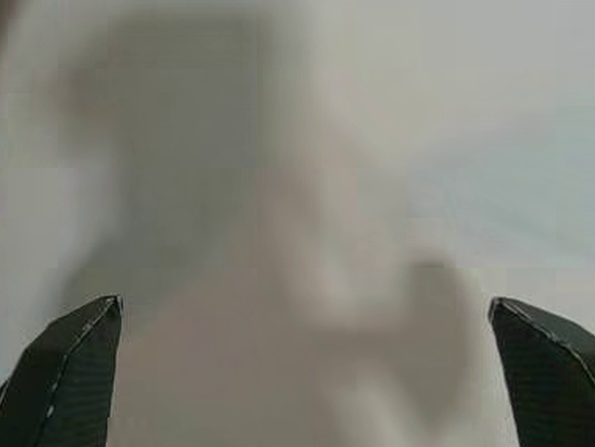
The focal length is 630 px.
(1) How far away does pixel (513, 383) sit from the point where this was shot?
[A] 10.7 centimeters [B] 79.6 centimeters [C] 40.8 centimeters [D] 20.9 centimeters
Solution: A
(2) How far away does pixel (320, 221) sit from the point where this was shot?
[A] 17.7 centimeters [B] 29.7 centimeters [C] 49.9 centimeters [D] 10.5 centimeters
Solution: A
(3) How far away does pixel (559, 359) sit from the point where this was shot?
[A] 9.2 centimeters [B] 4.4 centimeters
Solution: A
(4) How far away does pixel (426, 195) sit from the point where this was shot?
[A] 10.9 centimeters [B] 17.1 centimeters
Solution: B
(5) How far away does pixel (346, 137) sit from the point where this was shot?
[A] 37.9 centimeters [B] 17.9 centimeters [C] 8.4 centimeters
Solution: B
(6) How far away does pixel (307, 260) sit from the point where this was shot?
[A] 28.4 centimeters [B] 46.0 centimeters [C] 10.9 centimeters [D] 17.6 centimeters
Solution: D
